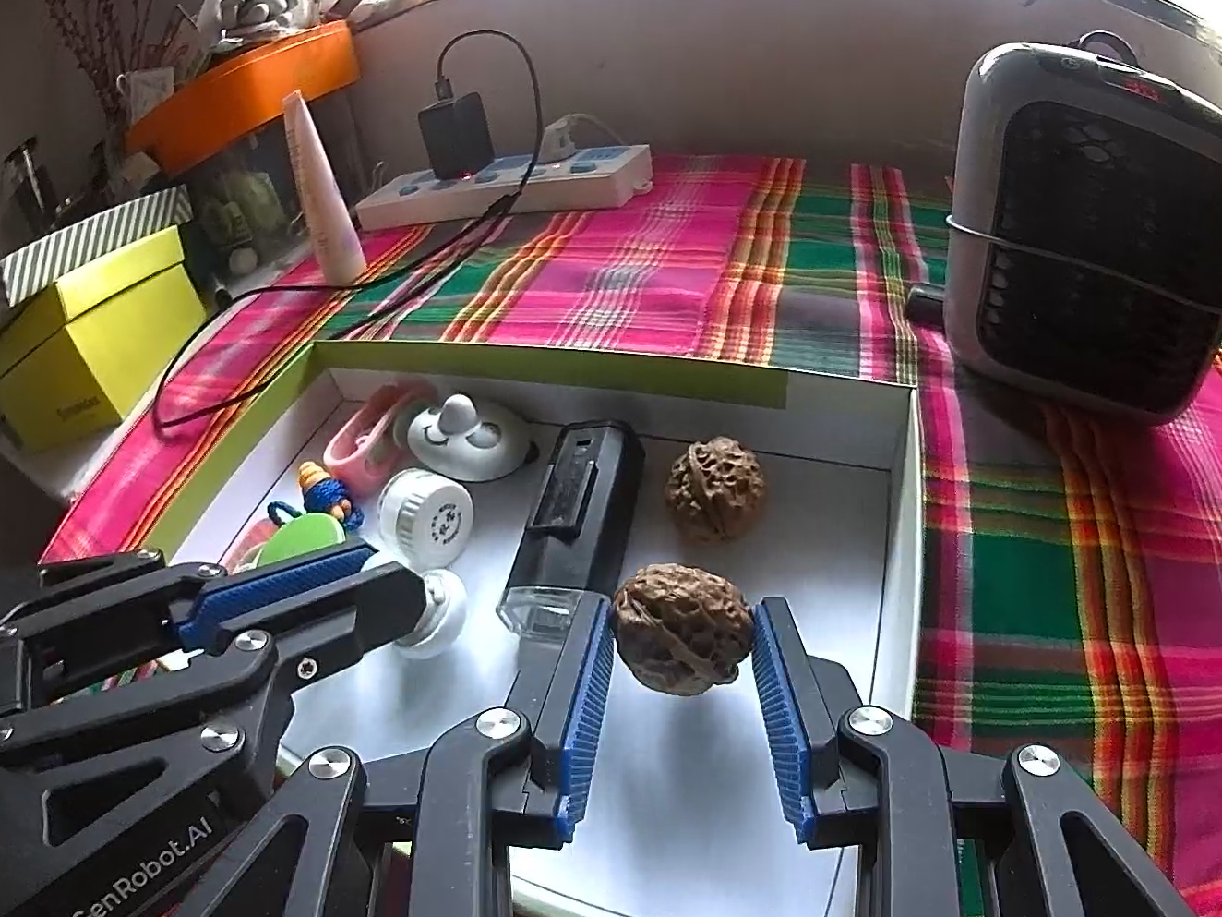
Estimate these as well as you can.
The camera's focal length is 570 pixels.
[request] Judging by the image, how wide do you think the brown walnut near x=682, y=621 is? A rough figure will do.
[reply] 1 in
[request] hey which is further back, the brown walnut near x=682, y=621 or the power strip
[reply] The power strip
